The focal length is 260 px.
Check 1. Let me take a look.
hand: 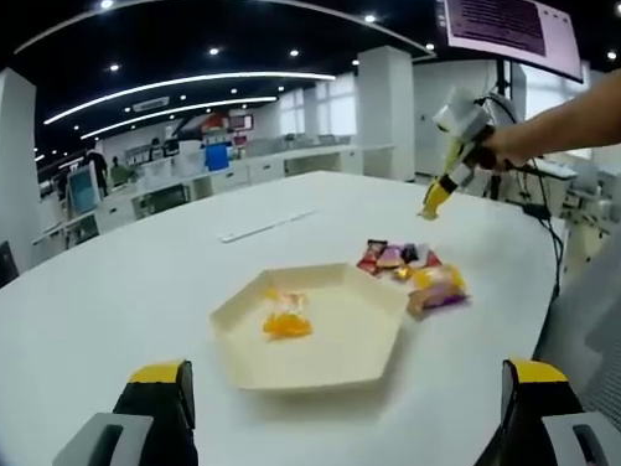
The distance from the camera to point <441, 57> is 3.757 meters.
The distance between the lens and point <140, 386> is 0.071 meters.
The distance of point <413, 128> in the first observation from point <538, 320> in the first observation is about 4.815 meters.
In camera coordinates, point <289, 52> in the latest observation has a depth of 4.340 meters.
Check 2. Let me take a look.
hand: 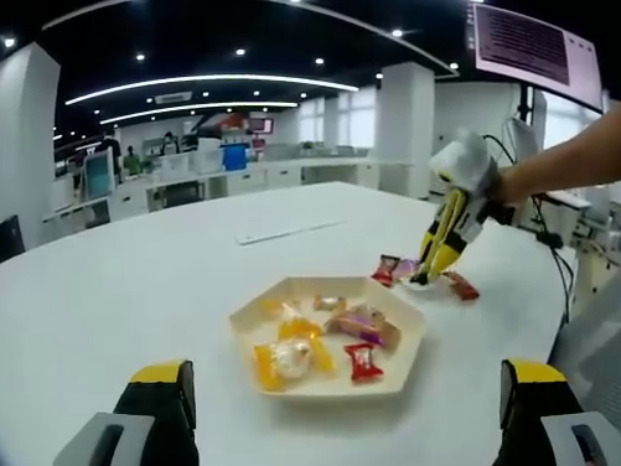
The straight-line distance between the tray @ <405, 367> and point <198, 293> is 0.325 meters.
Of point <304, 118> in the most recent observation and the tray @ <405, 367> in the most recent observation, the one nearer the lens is the tray @ <405, 367> in the most recent observation.
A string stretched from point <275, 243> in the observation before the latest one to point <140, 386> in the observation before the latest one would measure 0.468 meters.
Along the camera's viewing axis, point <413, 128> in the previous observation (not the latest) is 4.284 meters out.
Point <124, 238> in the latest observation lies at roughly 0.672 meters from the camera.
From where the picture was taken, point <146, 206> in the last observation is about 1.975 meters away.
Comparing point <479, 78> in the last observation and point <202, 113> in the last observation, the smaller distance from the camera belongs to point <479, 78> in the last observation.
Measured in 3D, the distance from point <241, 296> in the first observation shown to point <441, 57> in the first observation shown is 5.533 meters.
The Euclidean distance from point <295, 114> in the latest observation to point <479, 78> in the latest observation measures 4.271 meters.
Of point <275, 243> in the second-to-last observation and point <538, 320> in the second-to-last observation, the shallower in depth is point <538, 320> in the second-to-last observation.
